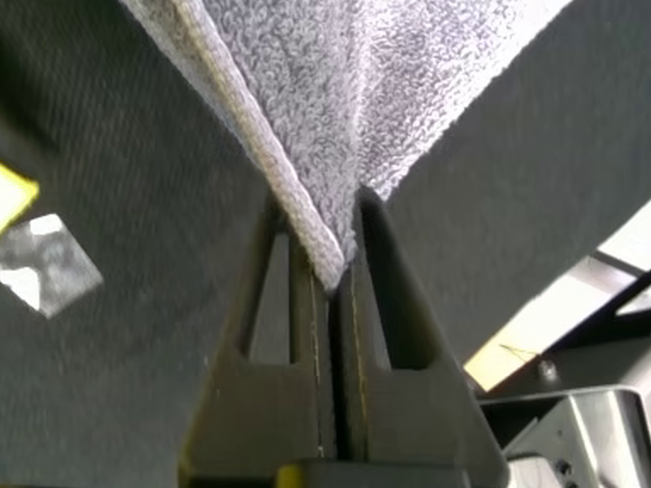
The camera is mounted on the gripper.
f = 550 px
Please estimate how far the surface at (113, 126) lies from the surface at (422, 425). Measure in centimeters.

~9.6 centimeters

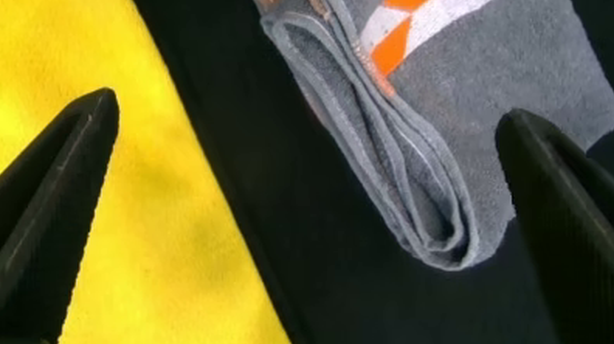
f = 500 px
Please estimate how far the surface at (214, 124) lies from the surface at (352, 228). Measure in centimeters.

~9.6 centimeters

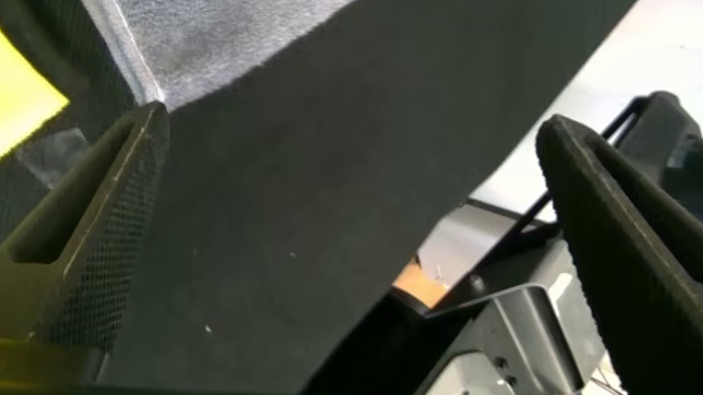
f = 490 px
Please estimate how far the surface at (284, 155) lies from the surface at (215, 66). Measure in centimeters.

~5.8 centimeters

